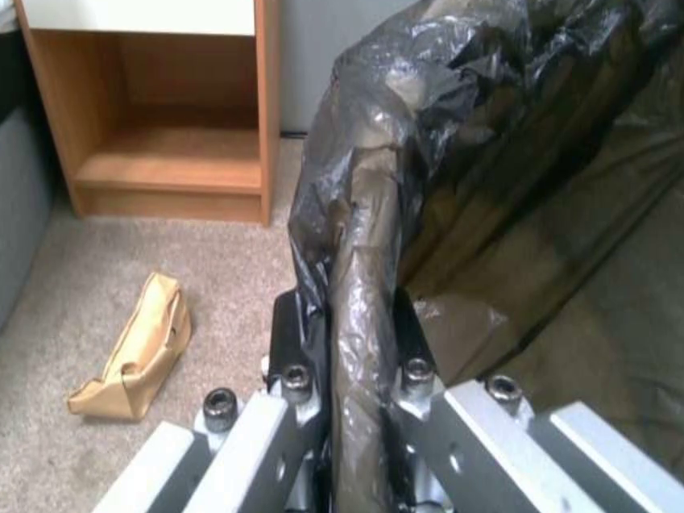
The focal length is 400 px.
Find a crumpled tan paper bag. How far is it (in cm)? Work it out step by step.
Location: (135, 352)
Edges: (117, 342), (168, 375)
Apparent size = √((168 − 117)² + (375 − 342)²) = 61 px
Actual size ≈ 7.7 cm
Distance = focal length × actual size ÷ apparent size = 400 × 7.7 ÷ 61 = 50.5 cm
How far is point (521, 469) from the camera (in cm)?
7.1
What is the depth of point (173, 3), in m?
0.57
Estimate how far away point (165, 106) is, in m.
0.97
